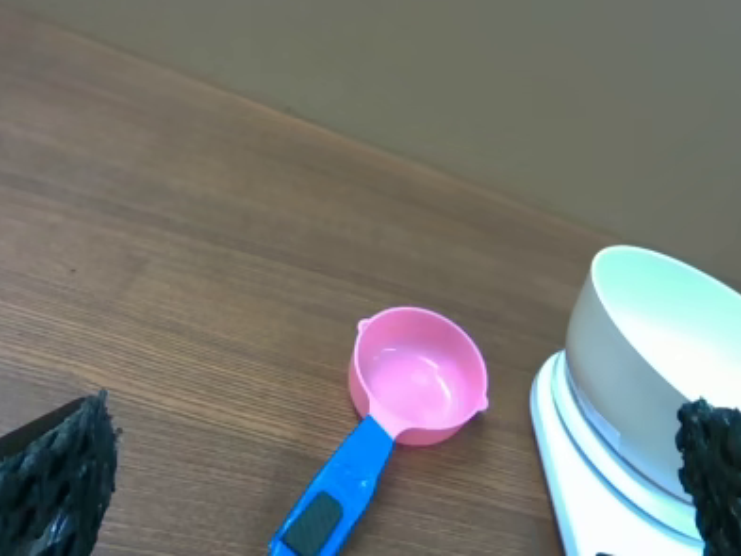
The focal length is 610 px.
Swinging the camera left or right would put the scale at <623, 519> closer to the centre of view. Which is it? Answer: right
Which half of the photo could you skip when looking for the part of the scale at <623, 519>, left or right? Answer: left
